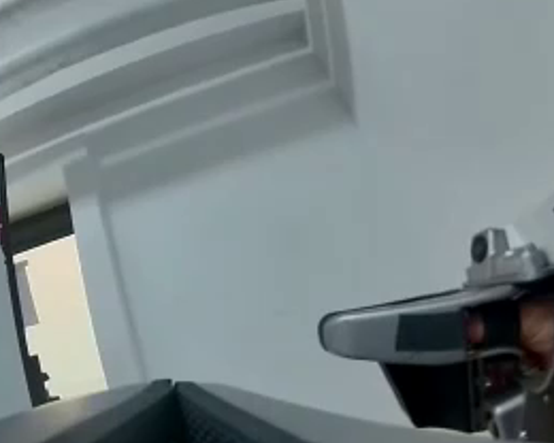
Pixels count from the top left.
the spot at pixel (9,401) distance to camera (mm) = 487
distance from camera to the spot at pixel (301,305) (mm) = 995
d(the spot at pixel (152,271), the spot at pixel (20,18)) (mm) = 868
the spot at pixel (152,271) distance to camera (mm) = 958
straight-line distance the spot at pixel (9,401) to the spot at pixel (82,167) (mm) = 790
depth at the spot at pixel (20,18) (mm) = 602
